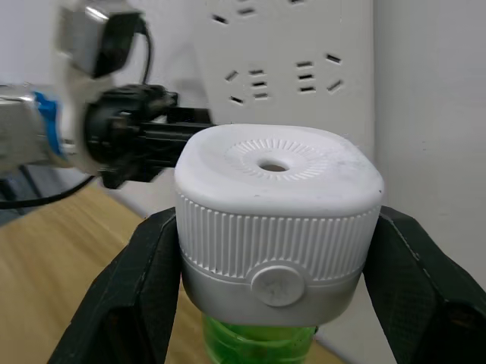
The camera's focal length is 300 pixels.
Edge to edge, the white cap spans 2 inches.
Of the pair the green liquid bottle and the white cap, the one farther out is the green liquid bottle.
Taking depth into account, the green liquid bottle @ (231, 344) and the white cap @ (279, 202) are 2 inches apart.
